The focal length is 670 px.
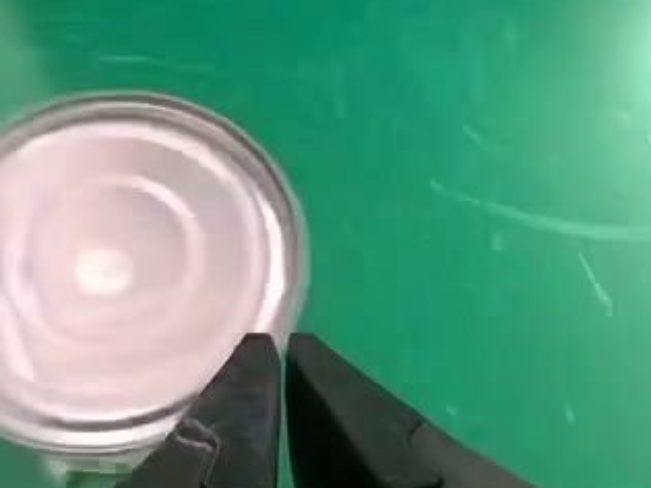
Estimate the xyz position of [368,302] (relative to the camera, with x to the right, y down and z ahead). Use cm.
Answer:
(1.1, 1.6, 18.2)

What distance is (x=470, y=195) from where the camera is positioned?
202 millimetres

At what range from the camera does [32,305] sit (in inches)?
5.49

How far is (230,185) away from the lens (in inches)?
6.06

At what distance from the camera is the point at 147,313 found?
0.471ft

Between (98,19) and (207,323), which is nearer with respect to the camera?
(207,323)

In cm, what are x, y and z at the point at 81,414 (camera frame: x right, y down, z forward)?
(-5.0, 3.5, 13.1)

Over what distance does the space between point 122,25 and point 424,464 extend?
0.193 meters

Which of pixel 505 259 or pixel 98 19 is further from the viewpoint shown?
pixel 98 19

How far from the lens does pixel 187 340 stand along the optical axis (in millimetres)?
142

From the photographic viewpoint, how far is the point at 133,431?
132 mm

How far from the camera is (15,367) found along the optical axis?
5.21 inches

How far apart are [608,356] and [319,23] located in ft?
0.438

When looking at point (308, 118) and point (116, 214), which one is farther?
point (308, 118)

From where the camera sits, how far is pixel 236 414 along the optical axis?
0.245ft

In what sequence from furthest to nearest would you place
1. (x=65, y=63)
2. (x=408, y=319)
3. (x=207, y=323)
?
(x=65, y=63) → (x=408, y=319) → (x=207, y=323)

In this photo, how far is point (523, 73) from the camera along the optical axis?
22.6cm

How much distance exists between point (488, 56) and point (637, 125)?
4.9 cm

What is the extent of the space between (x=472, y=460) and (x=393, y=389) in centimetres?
10.5

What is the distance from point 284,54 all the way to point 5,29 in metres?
0.093

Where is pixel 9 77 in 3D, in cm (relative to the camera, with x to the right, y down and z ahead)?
(-10.0, -5.3, 20.3)

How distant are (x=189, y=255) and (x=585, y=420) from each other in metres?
0.106

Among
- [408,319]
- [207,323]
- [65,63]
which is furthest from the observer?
[65,63]
